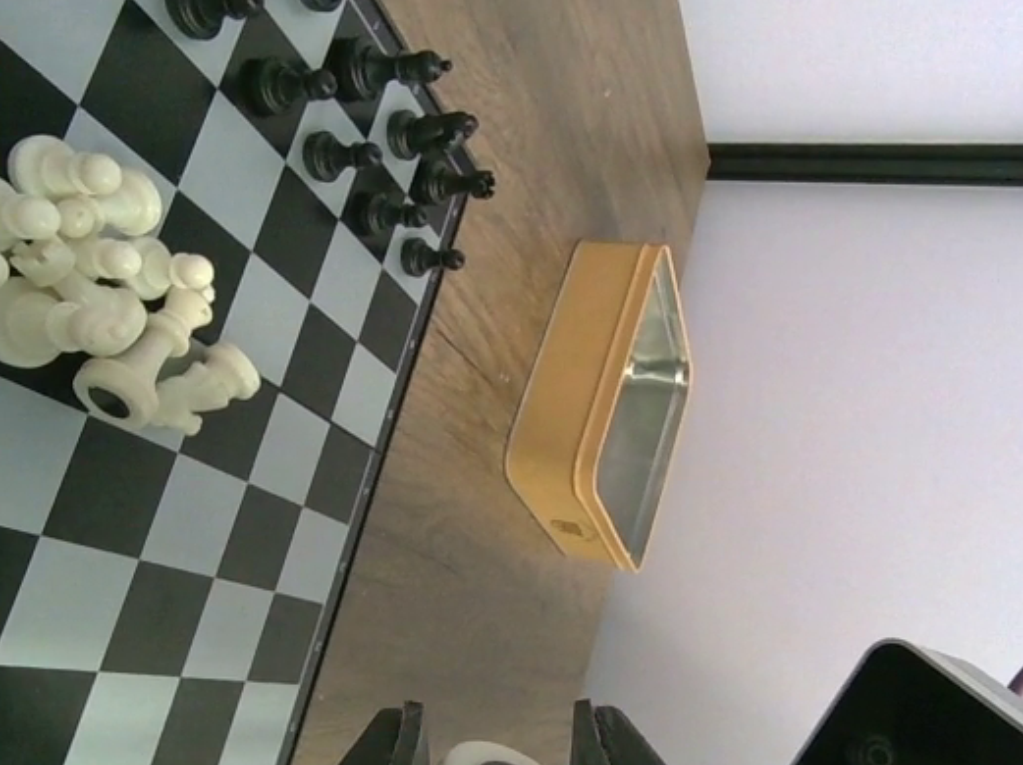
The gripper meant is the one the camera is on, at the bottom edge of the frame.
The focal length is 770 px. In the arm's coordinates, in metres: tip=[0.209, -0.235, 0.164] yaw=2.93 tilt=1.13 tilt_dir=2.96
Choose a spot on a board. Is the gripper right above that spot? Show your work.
Board: at (59, 585)
Going straight down, the gripper lands at: (501, 751)
Error right in the image ≈ 0.034 m (measured parallel to the ground, though from here the point appears left of the landing spot)
Error up in the image ≈ -0.031 m (measured parallel to the ground, though from here the point appears above the landing spot)
Image right, in the arm's axes = (cos(yaw), sin(yaw)) = (cos(2.93), sin(2.93)) = (-0.978, 0.210)
Image up, in the arm's axes = (-sin(yaw), cos(yaw)) = (-0.210, -0.978)
Move = error right * image right + error up * image up = 0.034 * (-0.978, 0.210) + (-0.031) * (-0.210, -0.978) = (-0.027, 0.037) m
New position = tip + move = (0.209, -0.235) + (-0.027, 0.037) = (0.182, -0.198) m
Length of the move = sqrt((-0.027)^2 + 0.037^2) = 0.046 m
Lined up (within 0.02 m)? 0.046 >= 0.02, so no
